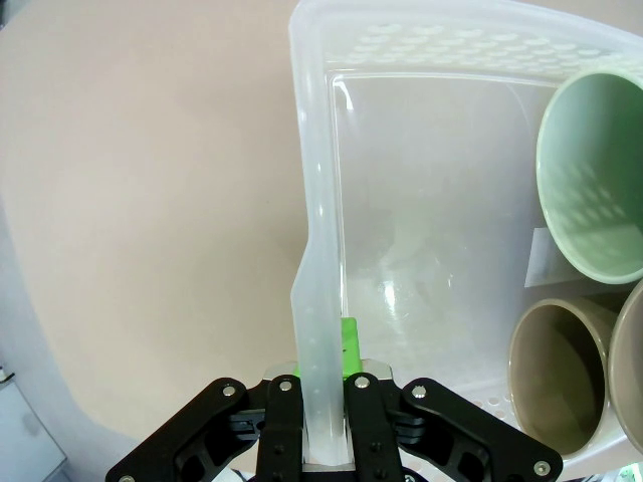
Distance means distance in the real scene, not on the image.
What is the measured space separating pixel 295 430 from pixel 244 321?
0.711ft

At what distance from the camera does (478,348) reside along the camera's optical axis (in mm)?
250

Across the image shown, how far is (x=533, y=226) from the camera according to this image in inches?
8.52

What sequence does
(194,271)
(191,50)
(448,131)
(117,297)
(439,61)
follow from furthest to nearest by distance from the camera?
(117,297) > (194,271) > (191,50) > (448,131) > (439,61)

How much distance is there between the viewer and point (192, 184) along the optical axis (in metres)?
0.266

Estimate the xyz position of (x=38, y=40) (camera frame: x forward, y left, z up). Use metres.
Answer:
(0.262, 0.309, 0.225)

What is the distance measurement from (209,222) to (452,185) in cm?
17.9

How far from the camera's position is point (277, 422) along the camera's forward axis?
0.090m

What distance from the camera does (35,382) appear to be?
0.481m

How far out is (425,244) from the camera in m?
0.233

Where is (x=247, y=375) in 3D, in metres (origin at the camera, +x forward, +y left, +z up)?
(0.316, 0.068, -0.119)

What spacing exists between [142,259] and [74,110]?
6.37 inches

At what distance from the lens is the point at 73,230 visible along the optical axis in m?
0.321

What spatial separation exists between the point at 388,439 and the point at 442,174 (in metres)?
0.173

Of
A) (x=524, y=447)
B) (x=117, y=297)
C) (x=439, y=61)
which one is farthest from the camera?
(x=117, y=297)

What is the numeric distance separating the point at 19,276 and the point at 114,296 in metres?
0.219

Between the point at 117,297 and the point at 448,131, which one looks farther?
the point at 117,297

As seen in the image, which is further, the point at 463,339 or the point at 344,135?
the point at 463,339

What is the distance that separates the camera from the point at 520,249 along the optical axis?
0.222 m

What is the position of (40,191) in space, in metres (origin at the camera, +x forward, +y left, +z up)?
(0.320, 0.315, 0.062)

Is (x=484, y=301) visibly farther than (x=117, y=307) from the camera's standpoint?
No

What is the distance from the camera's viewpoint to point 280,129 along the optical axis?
0.236m

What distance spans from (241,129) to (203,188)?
56mm
